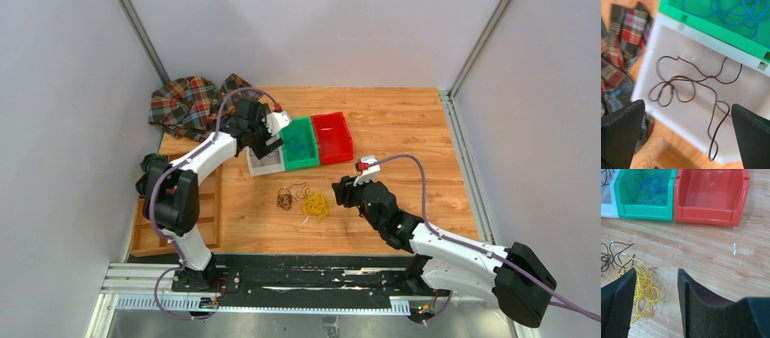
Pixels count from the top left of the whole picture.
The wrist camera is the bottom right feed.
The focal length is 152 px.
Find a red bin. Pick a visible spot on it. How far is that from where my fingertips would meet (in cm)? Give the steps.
Where the fingertips would meet: pixel (657, 272), depth ≈ 14.9 cm
Red bin: pixel (707, 213), depth ≈ 27.3 cm
Ahead = object depth - fingertip depth = 27.3 - 14.9 = 12.4 cm
Right of the fingertips ≈ 8.6 cm
Down from the fingertips ≈ -9.1 cm
Total distance = √(ahead² + right² + down²) = √(12.4² + 8.6² + (-9.1)²) = 17.6 cm
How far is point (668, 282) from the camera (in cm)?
27.9
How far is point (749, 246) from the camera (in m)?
0.276
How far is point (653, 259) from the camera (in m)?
0.303
